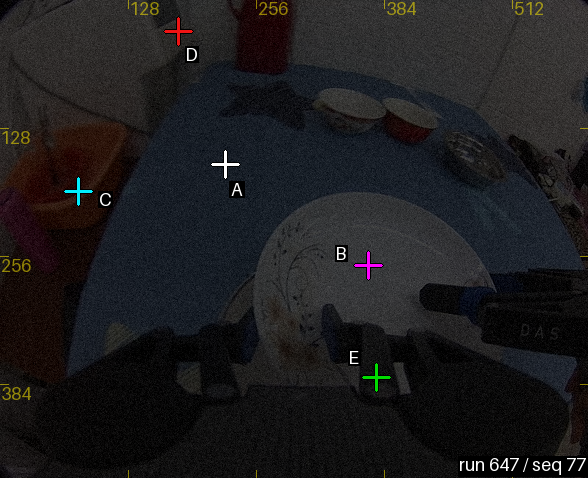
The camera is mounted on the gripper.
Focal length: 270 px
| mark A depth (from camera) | 34.2 cm. |
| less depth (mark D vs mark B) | Mark B. |
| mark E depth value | 6.5 cm. |
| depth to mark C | 47.0 cm. |
